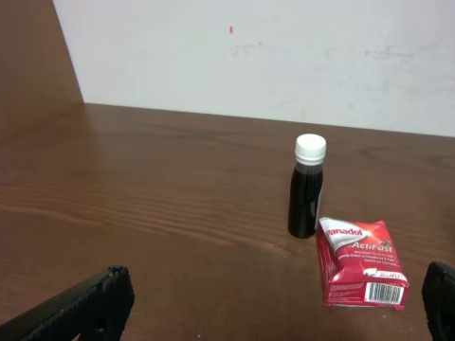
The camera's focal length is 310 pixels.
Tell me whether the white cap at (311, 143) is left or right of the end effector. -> right
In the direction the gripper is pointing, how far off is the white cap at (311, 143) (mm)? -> 211
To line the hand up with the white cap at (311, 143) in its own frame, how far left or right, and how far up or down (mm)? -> 40 right, then 35 down
